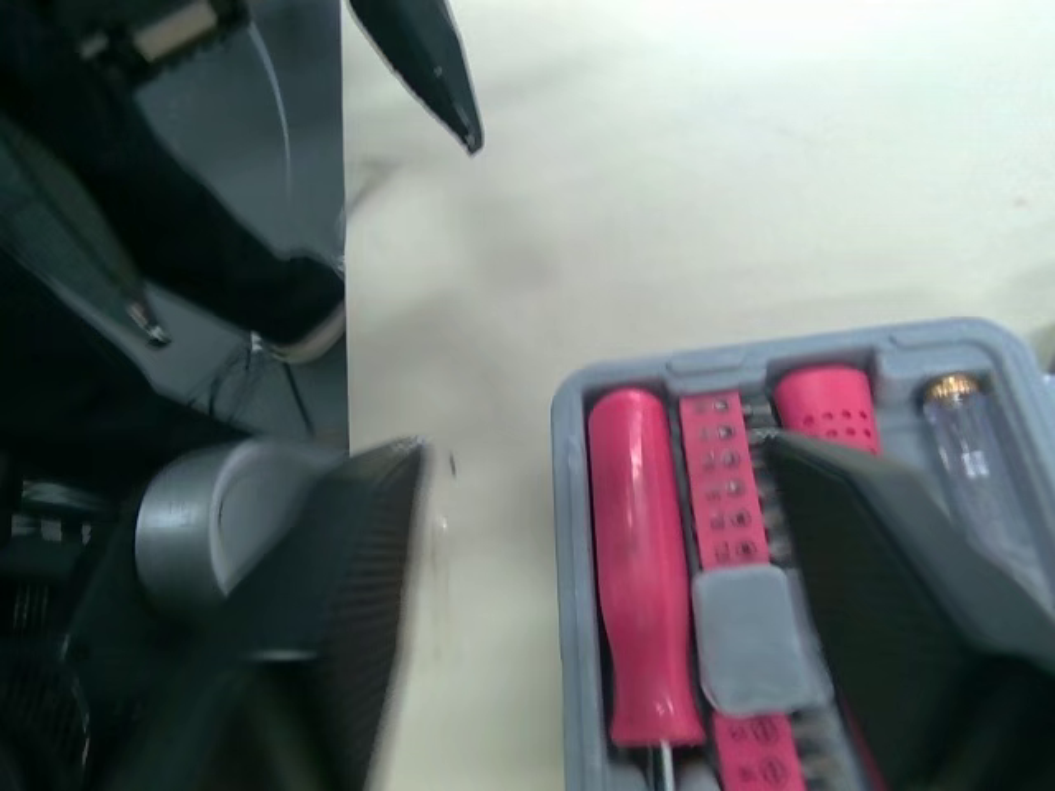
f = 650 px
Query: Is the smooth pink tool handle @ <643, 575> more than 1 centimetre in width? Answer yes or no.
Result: Yes
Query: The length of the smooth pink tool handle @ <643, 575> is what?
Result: 8.5 centimetres
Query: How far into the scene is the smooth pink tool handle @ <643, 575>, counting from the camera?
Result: 15.5 centimetres
